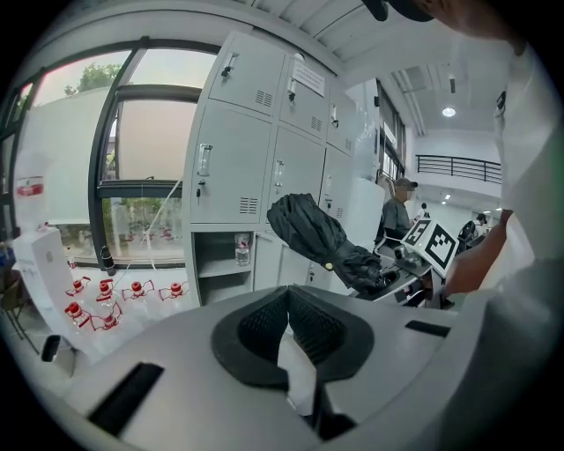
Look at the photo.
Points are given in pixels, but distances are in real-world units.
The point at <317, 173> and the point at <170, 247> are 156.7 cm apart.
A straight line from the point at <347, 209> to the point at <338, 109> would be 66.4 cm long.
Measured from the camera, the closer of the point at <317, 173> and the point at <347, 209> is the point at <317, 173>.
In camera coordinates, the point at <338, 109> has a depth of 64.3 cm.
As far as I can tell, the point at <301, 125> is 55.0 cm from the camera.
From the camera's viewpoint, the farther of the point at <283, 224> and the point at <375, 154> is the point at <375, 154>.
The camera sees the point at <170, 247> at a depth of 116.5 cm.
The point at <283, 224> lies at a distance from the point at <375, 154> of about 245.5 cm.
